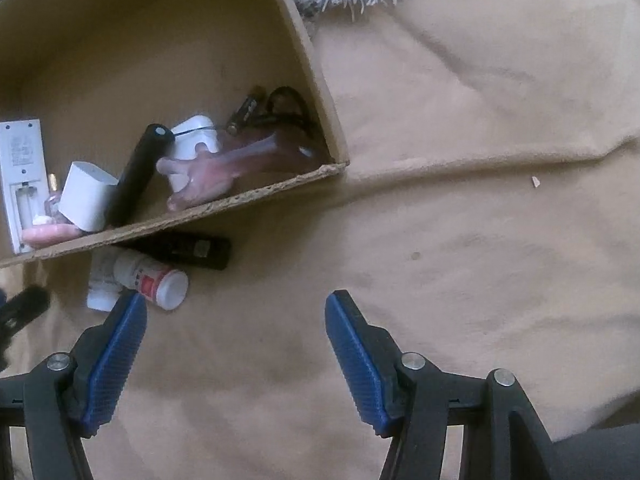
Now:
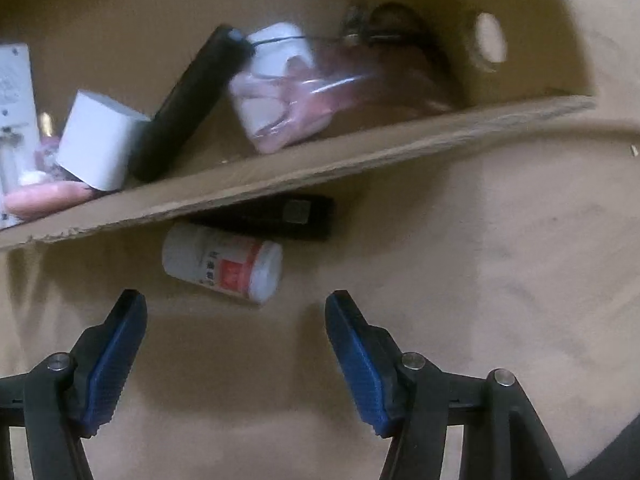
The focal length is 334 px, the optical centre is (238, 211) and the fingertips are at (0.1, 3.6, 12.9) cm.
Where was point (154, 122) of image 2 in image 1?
[118, 186]
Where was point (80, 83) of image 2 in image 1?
[76, 150]
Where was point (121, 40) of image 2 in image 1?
[102, 122]
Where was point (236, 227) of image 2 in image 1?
[165, 258]
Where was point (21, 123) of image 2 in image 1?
[35, 179]
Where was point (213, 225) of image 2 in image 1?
[149, 254]
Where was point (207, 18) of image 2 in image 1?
[159, 102]
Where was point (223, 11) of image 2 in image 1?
[169, 96]
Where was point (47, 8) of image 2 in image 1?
[51, 90]
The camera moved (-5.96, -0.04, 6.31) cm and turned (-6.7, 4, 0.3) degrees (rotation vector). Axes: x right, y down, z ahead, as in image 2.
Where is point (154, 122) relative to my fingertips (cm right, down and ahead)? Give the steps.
In image 1: (118, 186)
Lens distortion: too large to triangulate
Depth ≈ 14.6 cm
Right of the camera ≈ -3.8 cm
Down from the camera ≈ -4.1 cm
From the fingertips = (right, down, depth) - fingertips = (-3.8, -4.1, 14.6) - (0.1, 3.6, 12.9) = (-3.9, -7.7, 1.7) cm
Would closing now pinch that exact spot? no
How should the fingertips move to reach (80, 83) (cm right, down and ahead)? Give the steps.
In image 1: (76, 150)
Lens distortion: significant, but it mostly cancels in the depth
With the camera's turn undone = (76, 150) rotated by (6.7, -4, -0.3) degrees = (40, 106)
Disparity in x = 40 - 80 = -40 px
Pixels from centre = 40 - 238 = -198 px
Depth = (focal length * move right - pixels from centre * move ahead) / disparity = (334 * (-5.96) - (-198) * 6.31) / (-40) = (-1990.64 - (-1249.38)) / (-40) = -741.26 / (-40) = 18.5 cm
Right of the camera ≈ -10.1 cm
Down from the camera ≈ -8.1 cm
From the fingertips = (right, down, depth) - fingertips = (-10.1, -8.1, 18.5) - (0.1, 3.6, 12.9) = (-10.2, -11.7, 5.6) cm
Would closing now pinch that exact spot? no
